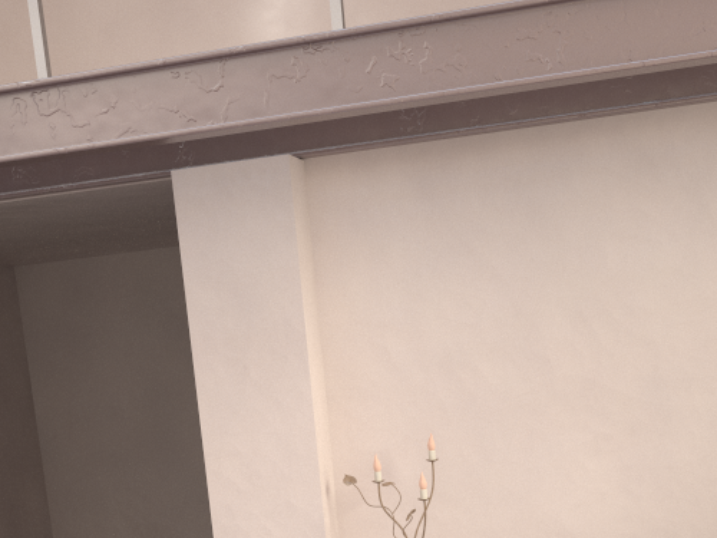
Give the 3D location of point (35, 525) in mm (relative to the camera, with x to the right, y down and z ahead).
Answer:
(-1804, 1384, 7126)

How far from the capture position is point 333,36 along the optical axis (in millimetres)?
3778

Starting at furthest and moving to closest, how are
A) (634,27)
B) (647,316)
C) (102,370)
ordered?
(102,370) > (647,316) > (634,27)

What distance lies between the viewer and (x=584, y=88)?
14.3 ft

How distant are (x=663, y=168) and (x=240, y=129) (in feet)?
4.40

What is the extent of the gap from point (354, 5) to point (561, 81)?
288 centimetres

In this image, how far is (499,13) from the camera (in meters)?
3.71

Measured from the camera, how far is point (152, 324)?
7.21 m

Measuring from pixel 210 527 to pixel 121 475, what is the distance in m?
0.59

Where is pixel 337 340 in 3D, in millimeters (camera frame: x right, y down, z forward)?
(-70, 240, 4505)

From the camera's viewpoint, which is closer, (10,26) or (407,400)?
(407,400)

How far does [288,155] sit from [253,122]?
1.83ft

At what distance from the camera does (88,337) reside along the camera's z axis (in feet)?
23.9

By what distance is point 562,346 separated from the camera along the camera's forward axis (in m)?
4.34

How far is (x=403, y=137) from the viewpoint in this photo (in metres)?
4.46

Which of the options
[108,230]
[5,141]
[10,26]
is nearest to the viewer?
[5,141]

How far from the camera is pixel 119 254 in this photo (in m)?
7.26

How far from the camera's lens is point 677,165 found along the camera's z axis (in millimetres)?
4285

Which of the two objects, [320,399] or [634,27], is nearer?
[634,27]

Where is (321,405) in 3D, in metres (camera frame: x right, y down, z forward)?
(-0.12, 0.45, 4.44)

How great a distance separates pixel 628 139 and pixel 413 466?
122 cm

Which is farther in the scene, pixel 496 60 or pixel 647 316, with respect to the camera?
pixel 647 316

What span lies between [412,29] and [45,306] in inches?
162
